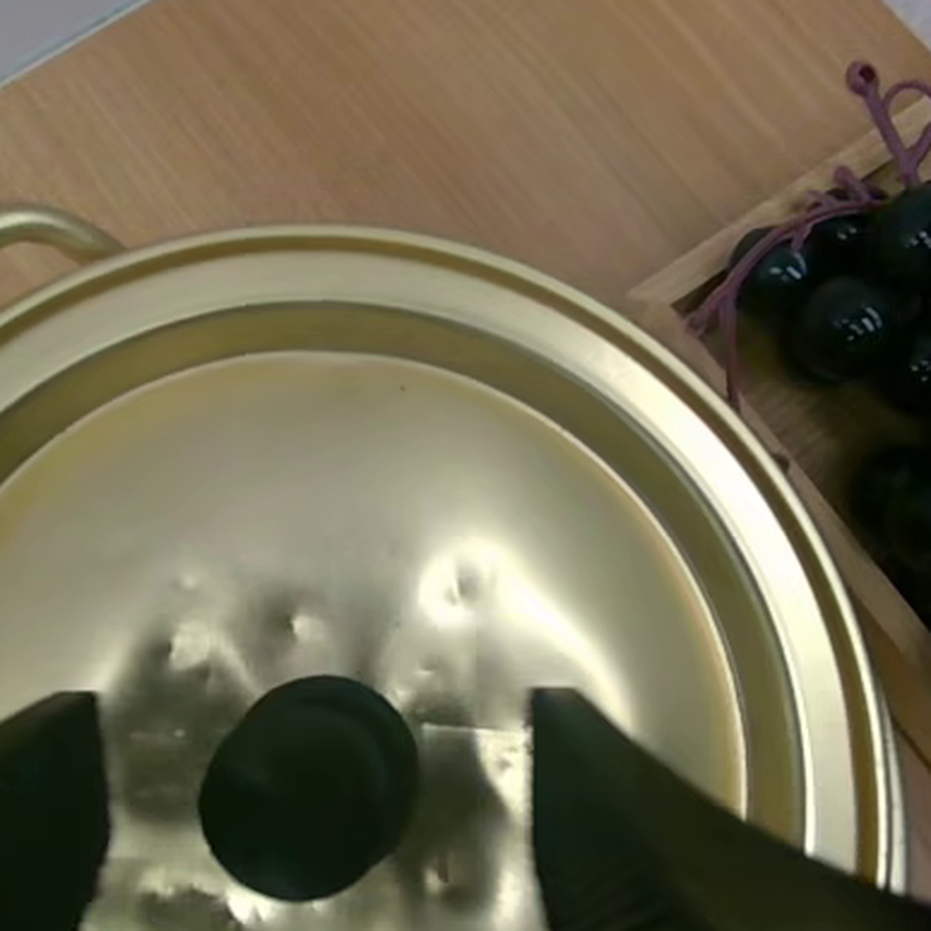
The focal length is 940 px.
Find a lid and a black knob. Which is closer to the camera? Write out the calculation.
Lid: pixel (232, 467), depth ≈ 14.8 cm
Black knob: pixel (306, 799), depth ≈ 11.5 cm
Compare the depths: 11.5 < 14.8
Closer to the camera: black knob
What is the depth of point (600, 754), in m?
0.091
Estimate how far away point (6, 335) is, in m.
0.143
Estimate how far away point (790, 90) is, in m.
0.246
